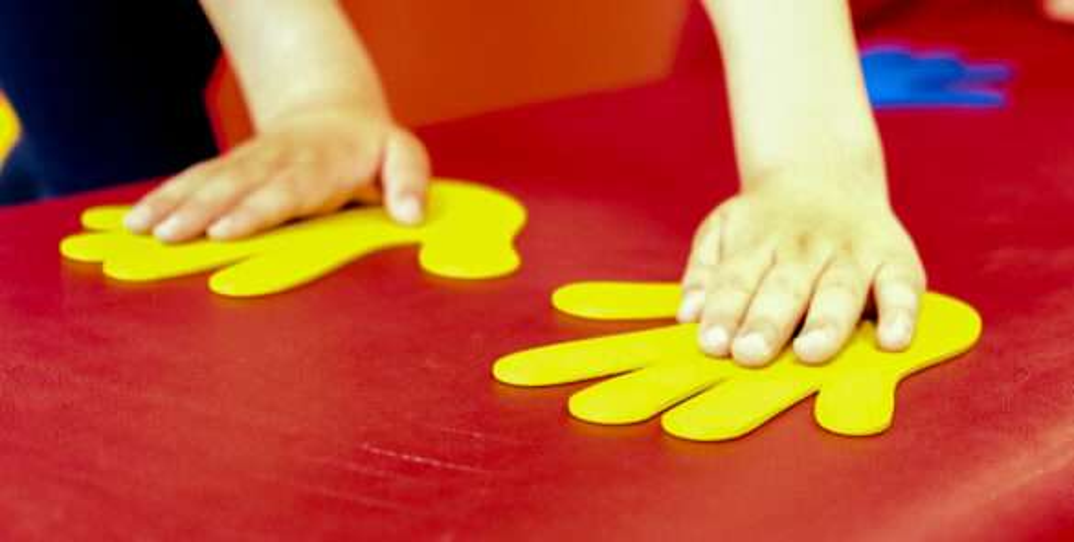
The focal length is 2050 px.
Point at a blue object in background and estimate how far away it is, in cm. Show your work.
Location: (931, 79)
Edge pixels: (865, 74), (1003, 87)
Span in the image = sqrt((1003 - 865)**2 + (87 - 74)**2) = 139 px
Real span ~ 7.3 cm
Distance from the camera = focal length * real span / span in the image = 2050 * 7.3 / 139 = 107.7 cm
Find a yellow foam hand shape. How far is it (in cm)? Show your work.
Location: (727, 383)
Edge pixels: (496, 364), (966, 350)
Span in the image = sqrt((966 - 496)**2 + (364 - 350)**2) = 470 px
Real span ~ 14.8 cm
Distance from the camera = focal length * real span / span in the image = 2050 * 14.8 / 470 = 64.6 cm
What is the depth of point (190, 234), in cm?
78.2
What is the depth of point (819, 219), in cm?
72.8
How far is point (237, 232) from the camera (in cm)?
78.4
